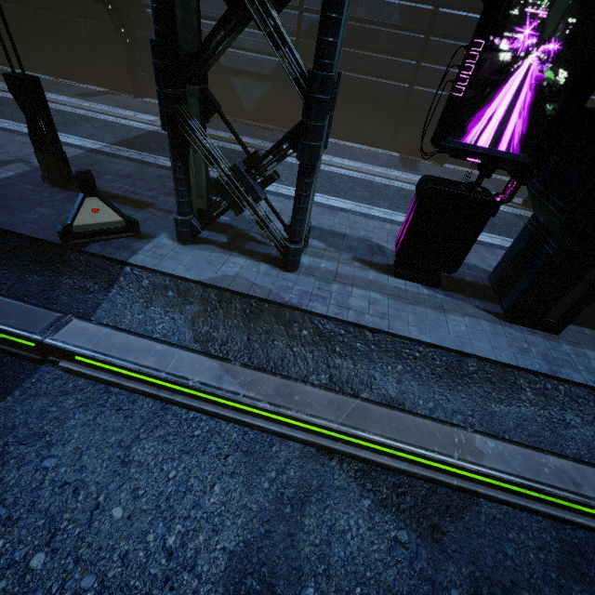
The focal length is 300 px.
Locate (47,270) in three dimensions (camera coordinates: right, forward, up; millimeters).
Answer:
(-5454, 6500, 599)

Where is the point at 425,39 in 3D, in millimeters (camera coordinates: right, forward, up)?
(6019, 14008, 12147)

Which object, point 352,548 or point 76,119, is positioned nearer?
point 352,548

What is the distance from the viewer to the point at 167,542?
12.6 ft

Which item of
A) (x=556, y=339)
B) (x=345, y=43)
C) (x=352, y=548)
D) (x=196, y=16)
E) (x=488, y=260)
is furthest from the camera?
(x=345, y=43)

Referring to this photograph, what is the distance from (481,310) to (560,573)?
175 inches

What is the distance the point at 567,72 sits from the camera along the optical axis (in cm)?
458

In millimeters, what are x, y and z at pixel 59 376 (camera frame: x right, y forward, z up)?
(-4246, 5297, -1415)

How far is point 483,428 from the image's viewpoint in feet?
18.3

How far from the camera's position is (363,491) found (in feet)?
15.2

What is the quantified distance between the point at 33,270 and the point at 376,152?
1594cm

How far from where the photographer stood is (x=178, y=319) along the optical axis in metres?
6.22

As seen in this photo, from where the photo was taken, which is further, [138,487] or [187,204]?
[187,204]

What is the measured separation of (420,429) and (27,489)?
5711 millimetres

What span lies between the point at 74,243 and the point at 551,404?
10218mm

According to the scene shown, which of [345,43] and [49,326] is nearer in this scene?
[49,326]

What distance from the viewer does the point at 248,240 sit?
24.9 feet

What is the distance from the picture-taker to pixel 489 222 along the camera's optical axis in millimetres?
10922

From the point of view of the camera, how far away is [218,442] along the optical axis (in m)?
4.87

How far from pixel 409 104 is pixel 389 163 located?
339cm

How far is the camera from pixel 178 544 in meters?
3.86

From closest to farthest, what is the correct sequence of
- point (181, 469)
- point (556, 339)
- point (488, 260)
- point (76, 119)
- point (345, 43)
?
1. point (181, 469)
2. point (556, 339)
3. point (488, 260)
4. point (76, 119)
5. point (345, 43)

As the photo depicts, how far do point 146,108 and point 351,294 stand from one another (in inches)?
664
